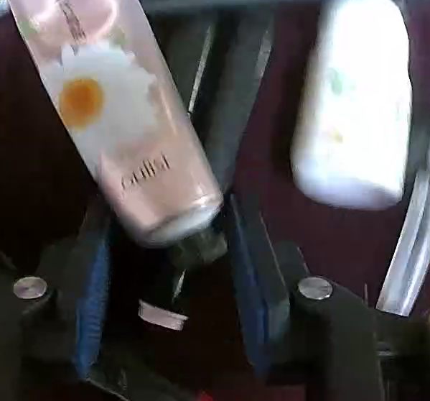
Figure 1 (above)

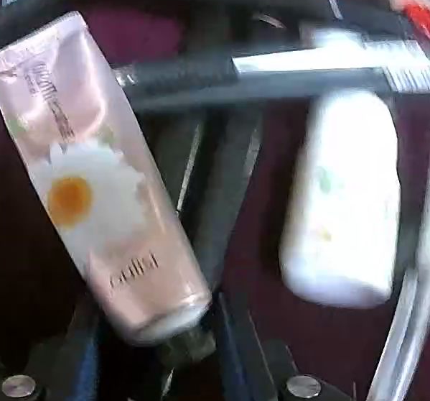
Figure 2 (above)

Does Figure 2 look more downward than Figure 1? No.
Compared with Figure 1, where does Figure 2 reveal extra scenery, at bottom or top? Top.
